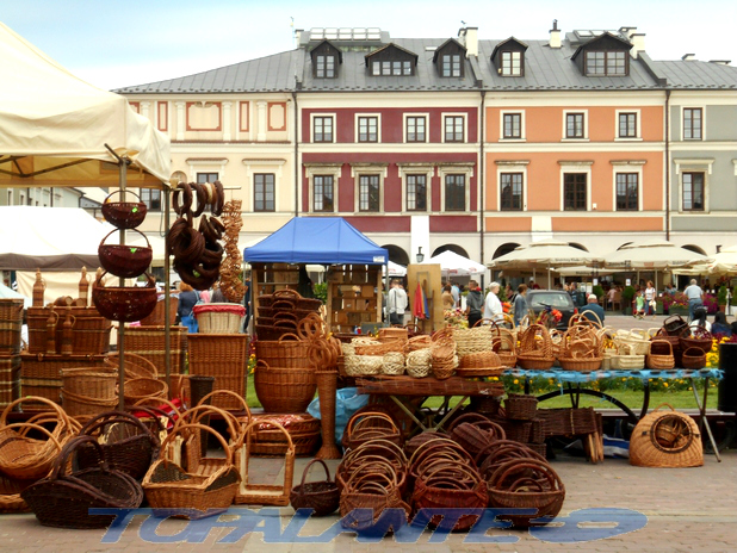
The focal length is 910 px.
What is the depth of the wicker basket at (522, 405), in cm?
811.7
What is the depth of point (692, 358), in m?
8.867
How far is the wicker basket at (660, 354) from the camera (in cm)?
880.5
